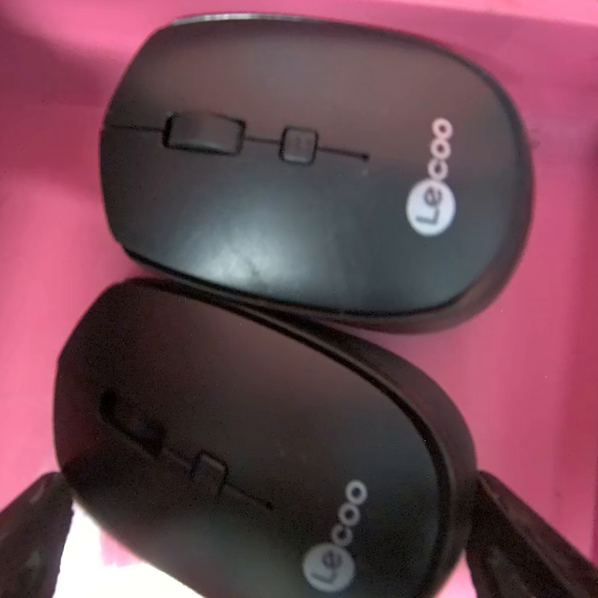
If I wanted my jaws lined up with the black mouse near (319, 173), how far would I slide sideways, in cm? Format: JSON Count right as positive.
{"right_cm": 1.1}
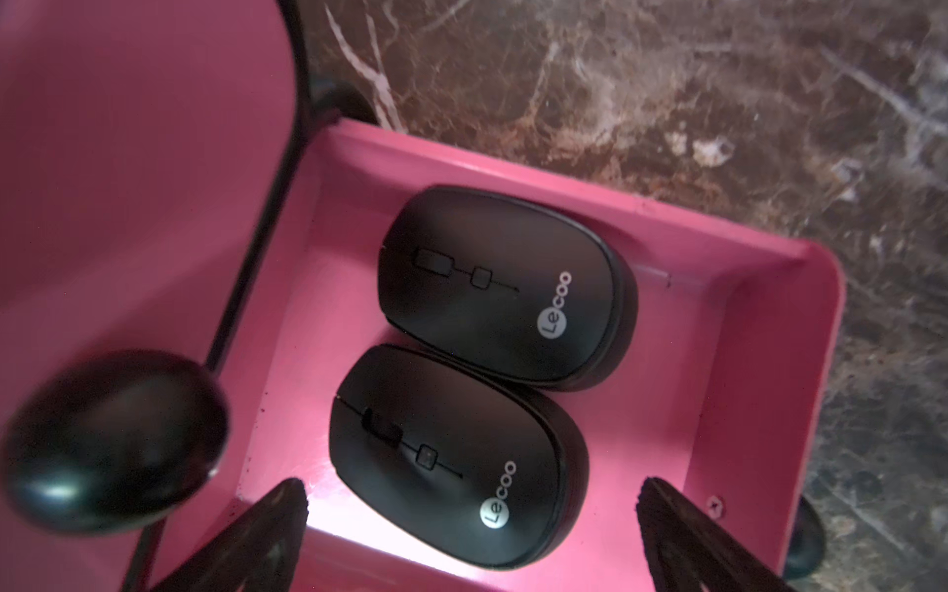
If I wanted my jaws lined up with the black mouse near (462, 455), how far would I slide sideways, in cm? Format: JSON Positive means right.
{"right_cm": -0.3}
